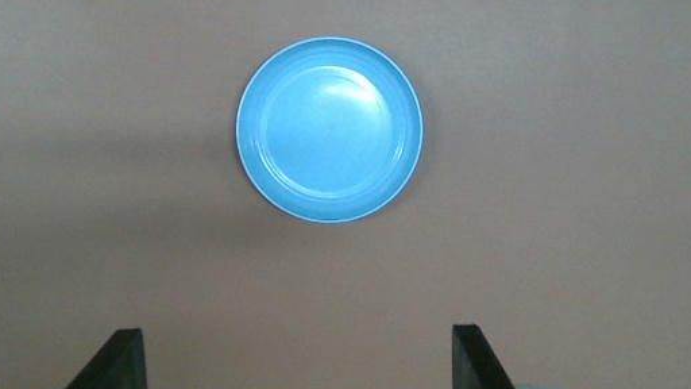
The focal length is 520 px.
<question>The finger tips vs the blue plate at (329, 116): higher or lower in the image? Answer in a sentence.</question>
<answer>The finger tips are lower in the image.</answer>
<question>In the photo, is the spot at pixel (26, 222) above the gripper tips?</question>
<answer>Yes.</answer>
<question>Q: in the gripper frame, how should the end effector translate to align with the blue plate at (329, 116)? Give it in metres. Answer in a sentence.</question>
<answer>The in-plane displacement between the gripper axis and the blue plate at (329, 116) amounts to 0.009 meters right and 0.040 meters up.</answer>
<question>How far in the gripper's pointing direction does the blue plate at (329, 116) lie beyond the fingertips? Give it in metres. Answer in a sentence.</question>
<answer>In the pointing direction, the distance still to close between the jaws and the blue plate at (329, 116) is 0.415 meters.</answer>
